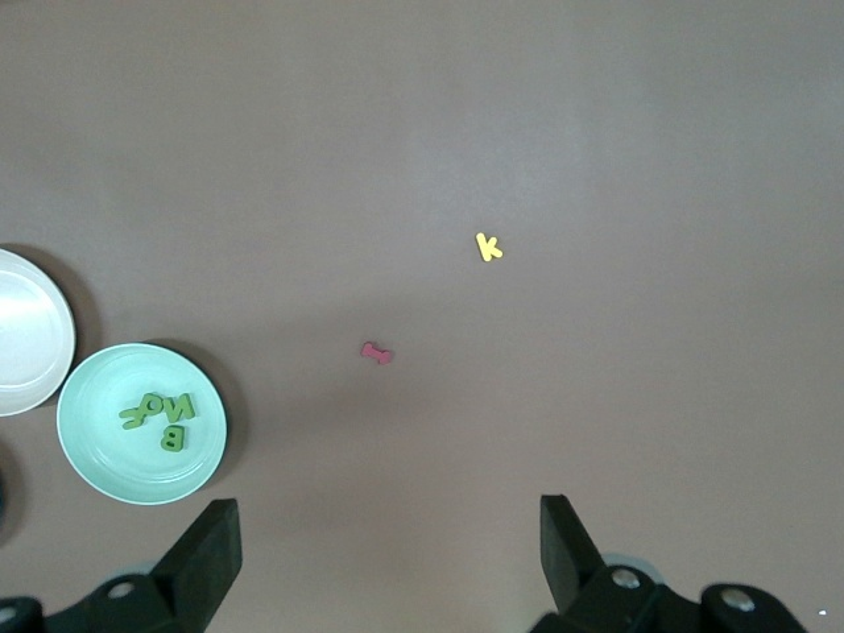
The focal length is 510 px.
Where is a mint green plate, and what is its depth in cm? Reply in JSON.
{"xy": [133, 464], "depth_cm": 62.2}
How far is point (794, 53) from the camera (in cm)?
56.1
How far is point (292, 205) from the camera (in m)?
0.583
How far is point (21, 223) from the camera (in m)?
0.584
